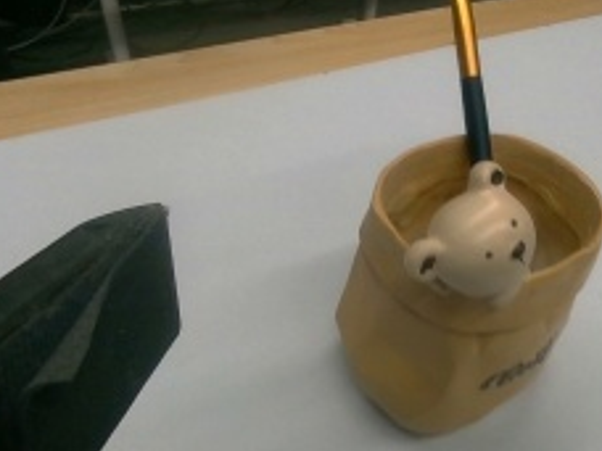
The depth of the spot at (48, 43) is 182.5 centimetres.
Along the optical axis, the spot at (532, 90) is offset behind the spot at (473, 96) by 17.9 centimetres.
The spot at (545, 307) and the gold ferrule seen at (468, 54) sit about 8.8 centimetres from each other.
The distance between the lens and the spot at (249, 367) is 22.3 centimetres.
